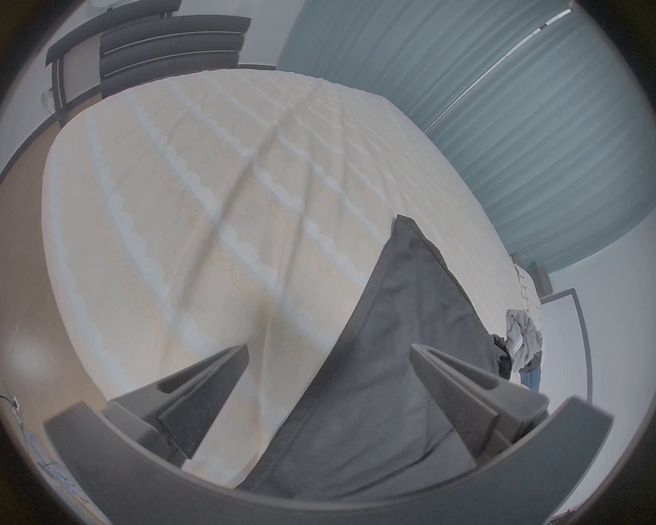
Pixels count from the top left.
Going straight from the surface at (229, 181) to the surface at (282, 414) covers 8.5 in.
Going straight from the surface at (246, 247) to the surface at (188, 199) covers 2.9 in.
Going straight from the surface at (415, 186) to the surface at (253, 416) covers 18.7 in.
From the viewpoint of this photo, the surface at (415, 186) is 14.5 in away.
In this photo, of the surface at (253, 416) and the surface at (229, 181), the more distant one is the surface at (229, 181).
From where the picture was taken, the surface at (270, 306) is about 5.5 in away.
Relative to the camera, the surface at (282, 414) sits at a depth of 4.4 in.
